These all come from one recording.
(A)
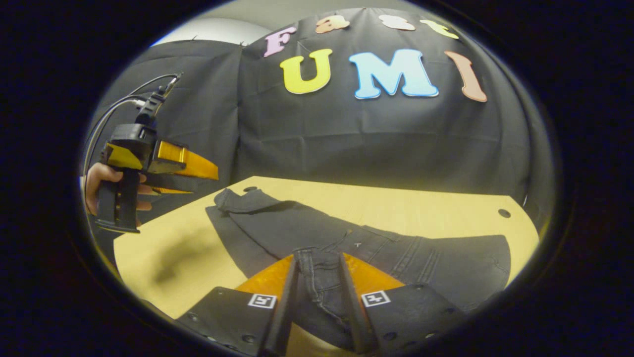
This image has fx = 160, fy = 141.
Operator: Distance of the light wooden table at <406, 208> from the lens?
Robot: 37.6 centimetres
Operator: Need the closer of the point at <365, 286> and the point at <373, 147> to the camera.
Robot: The point at <365, 286>
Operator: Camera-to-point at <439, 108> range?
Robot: 44.5 centimetres
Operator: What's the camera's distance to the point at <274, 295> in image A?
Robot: 7.0 centimetres
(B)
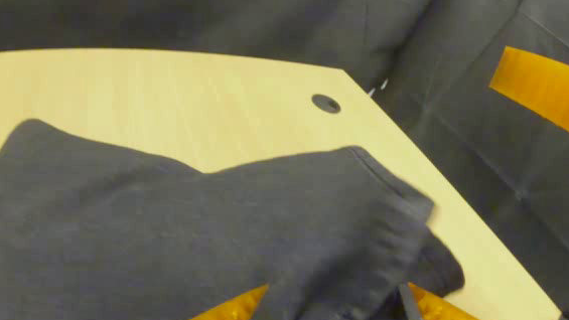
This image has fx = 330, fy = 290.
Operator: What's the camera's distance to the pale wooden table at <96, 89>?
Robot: 38.7 centimetres
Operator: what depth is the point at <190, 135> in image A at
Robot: 80.7 centimetres
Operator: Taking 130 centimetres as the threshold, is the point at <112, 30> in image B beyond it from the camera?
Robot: Nope
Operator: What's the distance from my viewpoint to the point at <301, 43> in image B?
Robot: 77.8 centimetres
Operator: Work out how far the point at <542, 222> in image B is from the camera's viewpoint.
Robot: 52.2 centimetres
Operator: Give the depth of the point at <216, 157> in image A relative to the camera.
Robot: 97.9 centimetres
